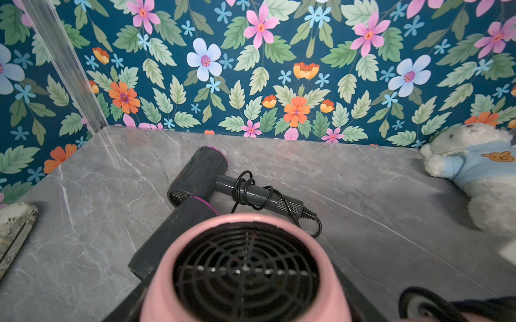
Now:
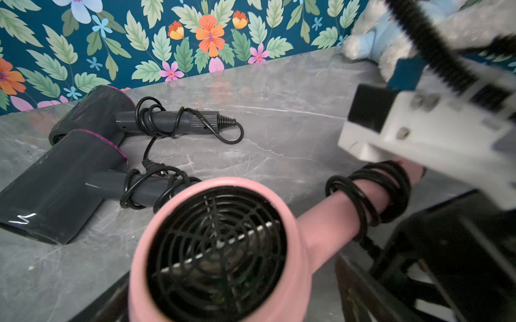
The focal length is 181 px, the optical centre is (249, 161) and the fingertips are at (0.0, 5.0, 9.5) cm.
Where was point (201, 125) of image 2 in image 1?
[285, 209]
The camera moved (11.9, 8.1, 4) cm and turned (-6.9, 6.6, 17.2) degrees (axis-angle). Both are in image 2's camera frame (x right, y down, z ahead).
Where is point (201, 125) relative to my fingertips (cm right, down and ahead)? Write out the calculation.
Same point in image 1: (285, 209)
Lens distortion: small
With the camera's turn undone = (285, 209) rotated by (6.9, -6.6, -17.2) degrees = (272, 177)
Parallax in x = 272 - 201 = 71 px
Pixels from centre = 272 - 249 = 23 px
Depth = (focal length * move right - pixels from centre * move ahead) / parallax = (181 * 11.9 - 23 * 4) / 71 = (2153.9 - 92) / 71 = 2061.9 / 71 = 29.0 cm
Right of the camera ~ -7.8 cm
Down from the camera ~ -5.5 cm
From the fingertips = (right, down, depth) - fingertips = (-7.8, -5.5, 29.0) - (0.0, 5.0, 9.5) = (-7.8, -10.5, 19.5) cm
Between the fingers? no
